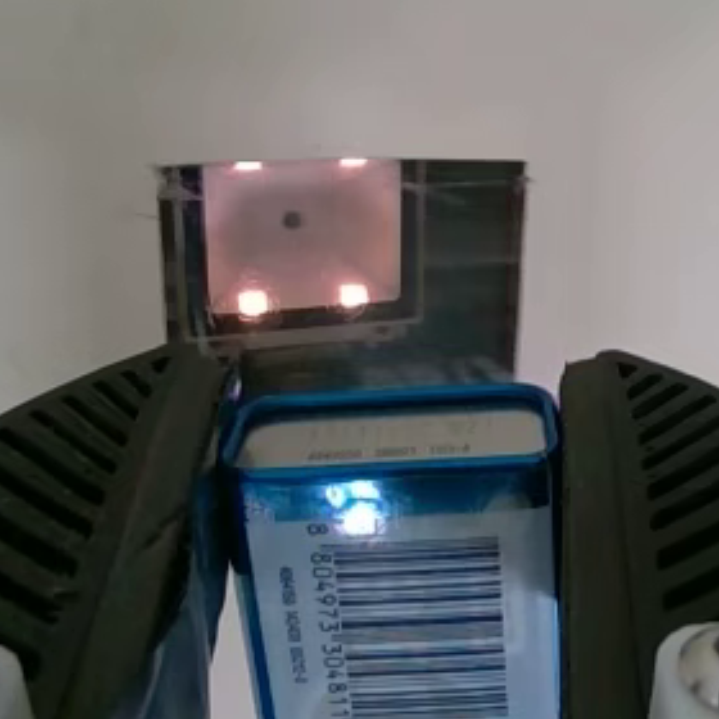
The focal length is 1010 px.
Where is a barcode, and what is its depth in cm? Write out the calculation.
Position in the image: (422, 604)
Edges: (341, 634), (503, 627)
Size in the image = sqrt((503 - 341)**2 + (634 - 627)**2) = 162 px
Real size ~ 1.8 cm
Distance from the camera = focal length * real size / size in the image = 1010 * 1.8 / 162 = 11.2 cm
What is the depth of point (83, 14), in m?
0.166
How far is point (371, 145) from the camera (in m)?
0.187
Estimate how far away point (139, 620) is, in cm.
8.0
